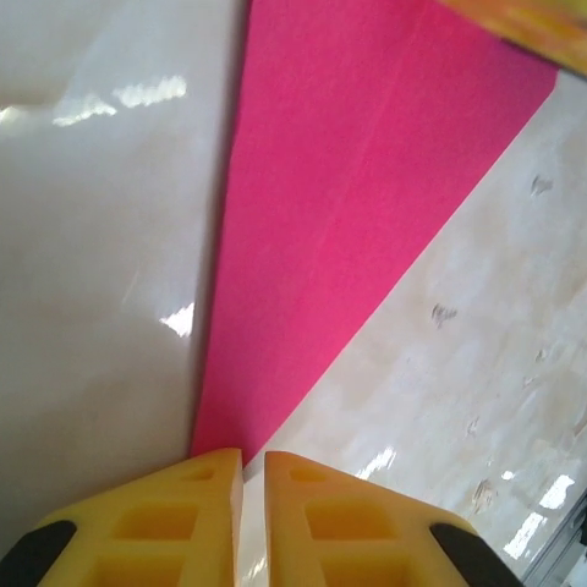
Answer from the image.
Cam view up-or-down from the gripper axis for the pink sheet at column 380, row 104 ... Up
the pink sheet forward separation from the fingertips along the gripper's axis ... 0.03m
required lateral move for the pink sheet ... Right
